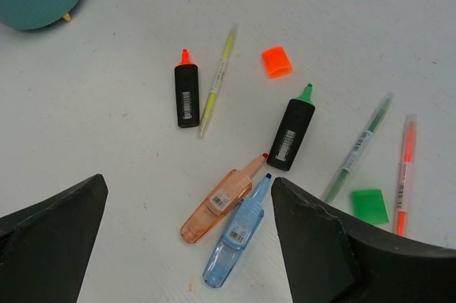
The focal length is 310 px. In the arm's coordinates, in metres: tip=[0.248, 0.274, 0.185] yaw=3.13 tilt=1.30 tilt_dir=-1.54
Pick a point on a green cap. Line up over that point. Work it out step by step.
Green cap: pixel (368, 205)
Going straight down, the gripper lands at: (220, 234)
Offset right in the image ≈ 0.134 m
Offset up in the image ≈ 0.023 m
Image right, in the arm's axes = (cos(yaw), sin(yaw)) = (cos(3.13), sin(3.13)) = (-1.000, 0.012)
Image up, in the arm's axes = (-sin(yaw), cos(yaw)) = (-0.012, -1.000)
Move = offset right × image right + offset up × image up = 0.134 × (-1.000, 0.012) + 0.023 × (-0.012, -1.000) = (-0.134, -0.021) m
New position = tip + move = (0.248, 0.274) + (-0.134, -0.021) = (0.114, 0.253) m
Length of the move = √((-0.134)² + (-0.021)²) = 0.136 m
Lined up before the move (within 0.02 m)? 0.136 ≥ 0.02, so no
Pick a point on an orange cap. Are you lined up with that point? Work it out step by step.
Orange cap: pixel (277, 62)
Going straight down, the gripper lands at: (220, 234)
Offset right in the image ≈ 0.067 m
Offset up in the image ≈ 0.184 m
Image right, in the arm's axes = (cos(yaw), sin(yaw)) = (cos(3.13), sin(3.13)) = (-1.000, 0.012)
Image up, in the arm's axes = (-sin(yaw), cos(yaw)) = (-0.012, -1.000)
Move = offset right × image right + offset up × image up = 0.067 × (-1.000, 0.012) + 0.184 × (-0.012, -1.000) = (-0.069, -0.183) m
New position = tip + move = (0.248, 0.274) + (-0.069, -0.183) = (0.179, 0.091) m
Length of the move = √((-0.069)² + (-0.183)²) = 0.196 m
Lined up (within 0.02 m)? 0.196 ≥ 0.02, so no
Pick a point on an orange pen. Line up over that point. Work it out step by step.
Orange pen: pixel (404, 173)
Going straight down, the gripper lands at: (220, 234)
Offset right in the image ≈ 0.173 m
Offset up in the image ≈ 0.052 m
Image right, in the arm's axes = (cos(yaw), sin(yaw)) = (cos(3.13), sin(3.13)) = (-1.000, 0.012)
Image up, in the arm's axes = (-sin(yaw), cos(yaw)) = (-0.012, -1.000)
Move = offset right × image right + offset up × image up = 0.173 × (-1.000, 0.012) + 0.052 × (-0.012, -1.000) = (-0.174, -0.050) m
New position = tip + move = (0.248, 0.274) + (-0.174, -0.050) = (0.074, 0.224) m
Length of the move = √((-0.174)² + (-0.050)²) = 0.181 m
Lined up before the move (within 0.02 m)? 0.181 ≥ 0.02, so no
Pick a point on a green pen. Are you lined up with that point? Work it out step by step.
Green pen: pixel (359, 148)
Going straight down, the gripper lands at: (220, 234)
Offset right in the image ≈ 0.139 m
Offset up in the image ≈ 0.082 m
Image right, in the arm's axes = (cos(yaw), sin(yaw)) = (cos(3.13), sin(3.13)) = (-1.000, 0.012)
Image up, in the arm's axes = (-sin(yaw), cos(yaw)) = (-0.012, -1.000)
Move = offset right × image right + offset up × image up = 0.139 × (-1.000, 0.012) + 0.082 × (-0.012, -1.000) = (-0.140, -0.080) m
New position = tip + move = (0.248, 0.274) + (-0.140, -0.080) = (0.108, 0.194) m
Length of the move = √((-0.140)² + (-0.080)²) = 0.161 m
Lined up (within 0.02 m)? 0.161 ≥ 0.02, so no
